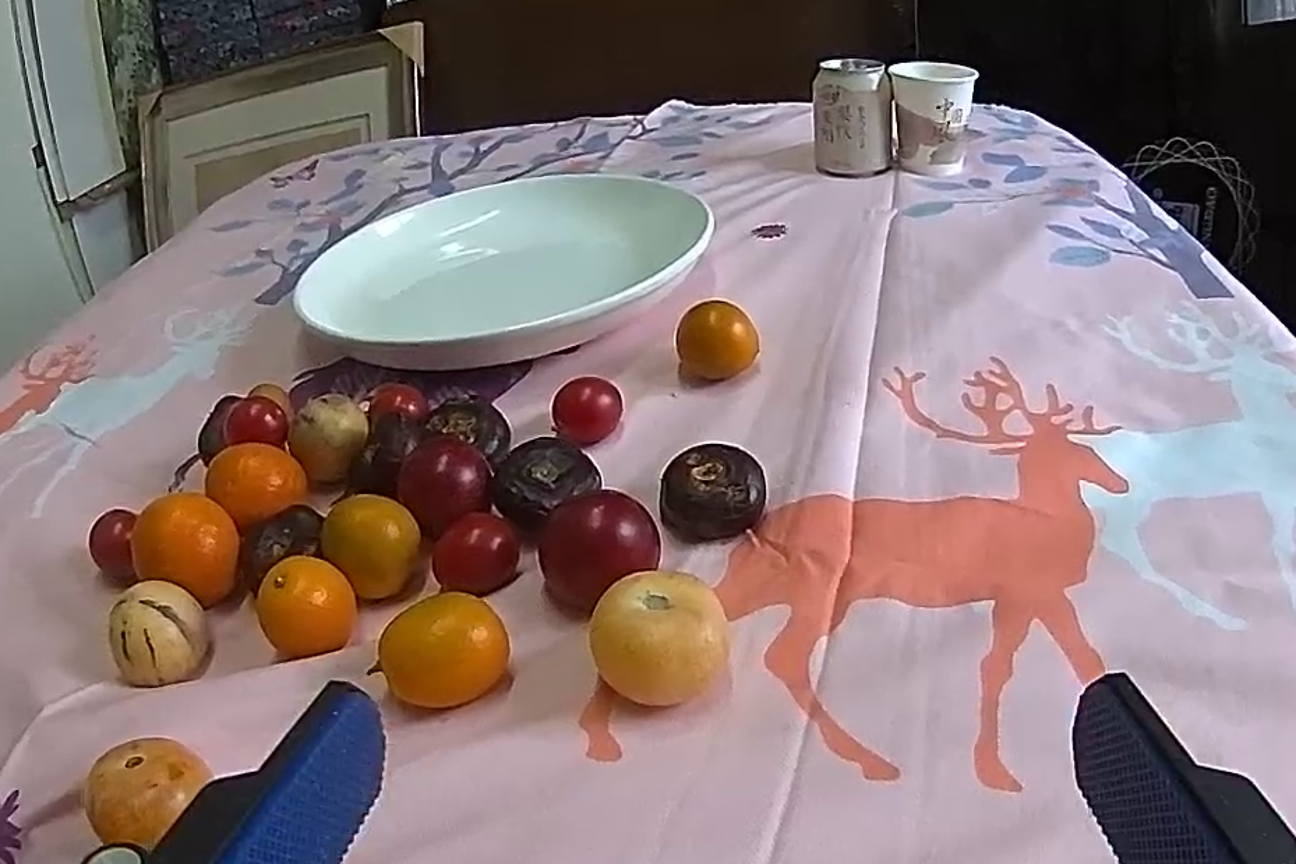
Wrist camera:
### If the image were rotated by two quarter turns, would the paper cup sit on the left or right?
left

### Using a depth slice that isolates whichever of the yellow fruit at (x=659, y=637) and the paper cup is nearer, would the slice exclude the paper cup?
yes

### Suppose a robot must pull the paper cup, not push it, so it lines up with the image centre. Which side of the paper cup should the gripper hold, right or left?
left

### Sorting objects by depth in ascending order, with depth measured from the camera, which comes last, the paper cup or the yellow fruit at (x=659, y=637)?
the paper cup

